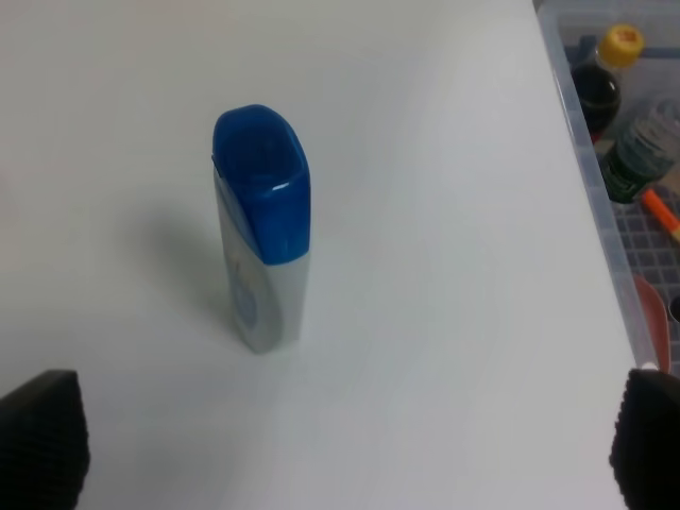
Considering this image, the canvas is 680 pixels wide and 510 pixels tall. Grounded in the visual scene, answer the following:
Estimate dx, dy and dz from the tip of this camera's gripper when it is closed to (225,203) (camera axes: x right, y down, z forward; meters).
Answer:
(-0.049, -0.051, 0.138)

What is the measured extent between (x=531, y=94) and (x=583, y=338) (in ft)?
0.648

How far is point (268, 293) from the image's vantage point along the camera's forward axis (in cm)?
29.5

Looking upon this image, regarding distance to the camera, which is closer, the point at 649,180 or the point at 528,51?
the point at 528,51

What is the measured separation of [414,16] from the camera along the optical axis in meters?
0.523

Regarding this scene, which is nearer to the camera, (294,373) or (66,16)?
(294,373)

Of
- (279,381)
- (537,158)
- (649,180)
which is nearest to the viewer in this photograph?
(279,381)

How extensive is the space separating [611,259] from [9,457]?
1.369 feet

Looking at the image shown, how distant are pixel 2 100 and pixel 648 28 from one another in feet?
1.709

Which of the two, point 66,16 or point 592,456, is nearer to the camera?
point 592,456

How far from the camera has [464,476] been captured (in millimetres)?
363

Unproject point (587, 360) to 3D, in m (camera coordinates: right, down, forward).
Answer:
(0.152, 0.065, 0.404)

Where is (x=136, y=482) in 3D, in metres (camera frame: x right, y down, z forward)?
(-0.107, 0.119, 0.341)

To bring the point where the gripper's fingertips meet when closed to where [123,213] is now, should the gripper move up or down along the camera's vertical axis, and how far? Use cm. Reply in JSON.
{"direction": "up", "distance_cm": 5.7}

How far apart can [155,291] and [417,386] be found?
0.167 metres

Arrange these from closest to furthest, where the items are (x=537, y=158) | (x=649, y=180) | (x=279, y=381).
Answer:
(x=279, y=381) < (x=537, y=158) < (x=649, y=180)

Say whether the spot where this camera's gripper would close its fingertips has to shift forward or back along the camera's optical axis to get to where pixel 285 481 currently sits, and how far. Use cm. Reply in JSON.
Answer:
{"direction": "forward", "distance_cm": 23.0}

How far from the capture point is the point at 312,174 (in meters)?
0.445

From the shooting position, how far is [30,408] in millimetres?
97

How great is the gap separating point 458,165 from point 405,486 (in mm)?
223

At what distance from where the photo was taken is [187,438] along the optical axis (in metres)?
0.354

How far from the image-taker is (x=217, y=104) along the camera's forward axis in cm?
46.2

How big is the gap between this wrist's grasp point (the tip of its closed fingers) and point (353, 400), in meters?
0.261

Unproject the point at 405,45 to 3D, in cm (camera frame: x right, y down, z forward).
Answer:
(4.9, -16.5, 50.8)

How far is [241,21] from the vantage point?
50.1 cm

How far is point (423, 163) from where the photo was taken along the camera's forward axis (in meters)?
0.460

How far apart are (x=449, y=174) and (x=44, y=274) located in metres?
0.271
